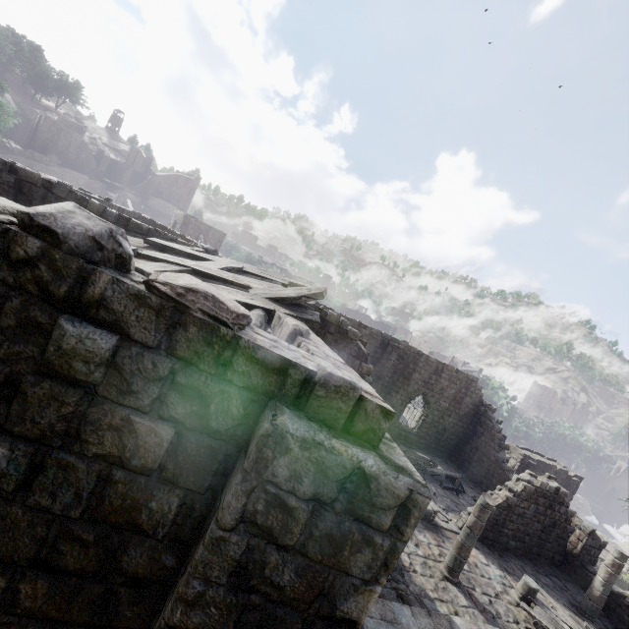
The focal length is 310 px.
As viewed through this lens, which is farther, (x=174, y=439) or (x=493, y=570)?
(x=493, y=570)

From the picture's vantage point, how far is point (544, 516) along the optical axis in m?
15.6

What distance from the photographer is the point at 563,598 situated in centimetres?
1404

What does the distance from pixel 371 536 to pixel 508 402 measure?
77.4 m

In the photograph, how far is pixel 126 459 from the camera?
2115 millimetres

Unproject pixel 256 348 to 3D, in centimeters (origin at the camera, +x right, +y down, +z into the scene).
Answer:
(-40, 23, 217)

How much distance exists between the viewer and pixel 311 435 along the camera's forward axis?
2.00 meters

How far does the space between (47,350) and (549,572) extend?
22.7 m

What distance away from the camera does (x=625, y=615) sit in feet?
45.0

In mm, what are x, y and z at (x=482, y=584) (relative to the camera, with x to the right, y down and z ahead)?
(6523, 10502, 12242)

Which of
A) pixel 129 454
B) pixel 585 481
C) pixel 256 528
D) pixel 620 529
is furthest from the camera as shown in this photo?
pixel 585 481

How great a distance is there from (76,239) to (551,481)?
21115 mm

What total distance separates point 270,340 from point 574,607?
65.7ft

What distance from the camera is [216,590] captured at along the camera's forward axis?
6.49 feet

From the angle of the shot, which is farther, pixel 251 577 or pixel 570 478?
pixel 570 478

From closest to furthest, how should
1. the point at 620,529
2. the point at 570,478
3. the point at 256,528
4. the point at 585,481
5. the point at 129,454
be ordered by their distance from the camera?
1. the point at 256,528
2. the point at 129,454
3. the point at 570,478
4. the point at 620,529
5. the point at 585,481

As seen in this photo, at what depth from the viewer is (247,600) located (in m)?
2.02

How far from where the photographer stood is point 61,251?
1.87 meters

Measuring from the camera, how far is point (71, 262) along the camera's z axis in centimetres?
188

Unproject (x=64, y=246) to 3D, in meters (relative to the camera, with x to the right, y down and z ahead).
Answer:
(-1.50, -0.41, 1.89)

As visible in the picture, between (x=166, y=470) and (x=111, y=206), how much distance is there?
59.5 ft

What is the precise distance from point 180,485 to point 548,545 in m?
21.5

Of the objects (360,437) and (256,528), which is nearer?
(256,528)
